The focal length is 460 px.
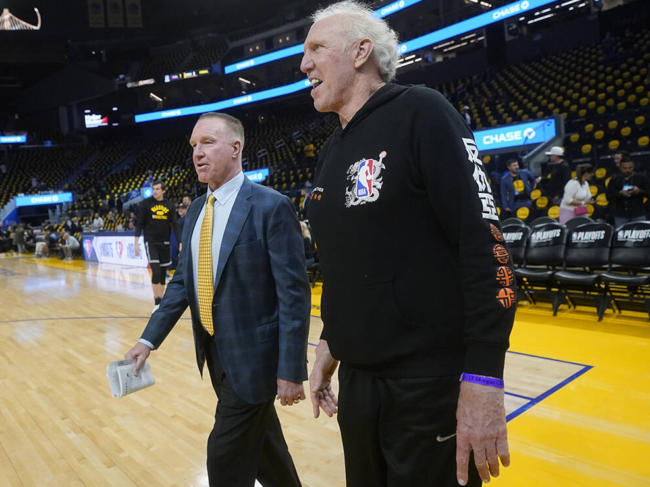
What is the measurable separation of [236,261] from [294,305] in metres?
0.26

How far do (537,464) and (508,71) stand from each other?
60.9ft

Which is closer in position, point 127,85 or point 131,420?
point 131,420

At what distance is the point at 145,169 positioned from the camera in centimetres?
2815

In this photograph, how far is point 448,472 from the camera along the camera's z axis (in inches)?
39.8

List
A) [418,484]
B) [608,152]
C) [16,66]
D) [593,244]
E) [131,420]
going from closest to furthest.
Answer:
[418,484], [131,420], [593,244], [608,152], [16,66]

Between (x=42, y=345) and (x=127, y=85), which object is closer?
(x=42, y=345)

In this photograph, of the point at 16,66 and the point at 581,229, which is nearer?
the point at 581,229

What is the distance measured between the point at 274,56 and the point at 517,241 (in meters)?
23.0

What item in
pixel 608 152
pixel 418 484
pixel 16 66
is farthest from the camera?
pixel 16 66

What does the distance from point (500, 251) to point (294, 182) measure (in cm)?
1640

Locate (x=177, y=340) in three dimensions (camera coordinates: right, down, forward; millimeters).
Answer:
(-1703, 1120, 5272)

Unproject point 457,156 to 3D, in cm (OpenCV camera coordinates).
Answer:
(27, -18, 96)

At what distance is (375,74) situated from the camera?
118 centimetres

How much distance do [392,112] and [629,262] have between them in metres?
4.91

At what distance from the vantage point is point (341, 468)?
242 centimetres

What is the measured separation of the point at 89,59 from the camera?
29.8m

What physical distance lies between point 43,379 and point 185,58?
3054 cm

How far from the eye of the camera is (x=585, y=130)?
1110 centimetres

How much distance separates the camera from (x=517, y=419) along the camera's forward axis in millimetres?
2888

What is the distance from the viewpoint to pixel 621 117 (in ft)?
35.7

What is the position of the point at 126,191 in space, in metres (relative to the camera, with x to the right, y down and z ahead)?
(-11.11, -2.92, 25.47)

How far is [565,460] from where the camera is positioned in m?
2.42
